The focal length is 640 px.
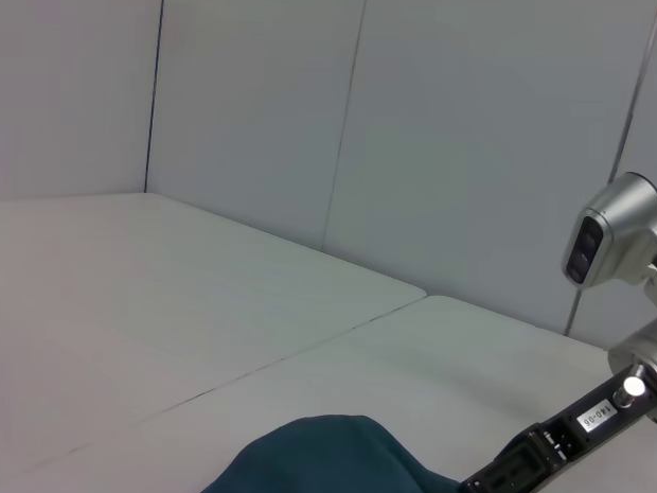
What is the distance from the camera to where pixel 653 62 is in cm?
75.3

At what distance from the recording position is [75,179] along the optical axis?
1068 millimetres

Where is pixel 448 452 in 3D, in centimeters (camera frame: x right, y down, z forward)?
(9.4, 16.1, 50.7)

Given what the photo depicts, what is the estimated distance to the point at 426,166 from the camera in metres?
0.918

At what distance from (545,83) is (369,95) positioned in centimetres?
25.0

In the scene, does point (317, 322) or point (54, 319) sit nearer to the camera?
point (54, 319)

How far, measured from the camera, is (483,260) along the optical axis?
0.887 m

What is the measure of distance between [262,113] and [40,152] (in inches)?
13.65

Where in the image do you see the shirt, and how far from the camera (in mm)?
[332,460], 460 mm

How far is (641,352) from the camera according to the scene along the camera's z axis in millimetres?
433

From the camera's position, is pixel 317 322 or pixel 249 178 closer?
pixel 317 322

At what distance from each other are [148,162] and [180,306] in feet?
1.876

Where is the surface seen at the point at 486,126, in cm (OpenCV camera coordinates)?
(21.1, -16.0, 86.6)

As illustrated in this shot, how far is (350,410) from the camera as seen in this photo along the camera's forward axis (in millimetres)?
542

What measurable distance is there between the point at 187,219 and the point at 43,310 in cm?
44.5

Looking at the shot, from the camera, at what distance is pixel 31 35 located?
3.079 feet

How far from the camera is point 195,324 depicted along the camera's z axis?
659 mm

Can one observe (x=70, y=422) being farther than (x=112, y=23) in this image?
No
